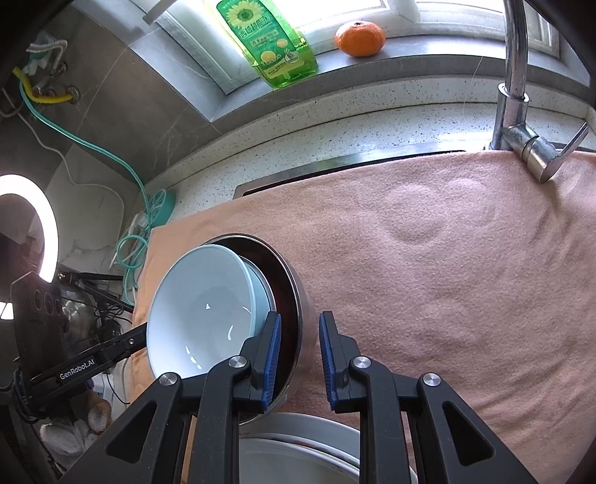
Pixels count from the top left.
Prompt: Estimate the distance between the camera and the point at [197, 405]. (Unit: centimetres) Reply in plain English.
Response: The point at [197, 405] sits about 6.2 centimetres away.

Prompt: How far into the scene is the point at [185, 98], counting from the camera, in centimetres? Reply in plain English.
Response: I'd estimate 29.3 centimetres.

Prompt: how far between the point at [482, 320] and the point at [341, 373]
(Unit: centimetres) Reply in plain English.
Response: Looks like 13.4 centimetres.

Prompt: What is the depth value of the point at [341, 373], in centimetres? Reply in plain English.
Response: 7.3 centimetres or so.

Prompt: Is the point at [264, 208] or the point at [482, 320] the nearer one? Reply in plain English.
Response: The closer one is the point at [482, 320].

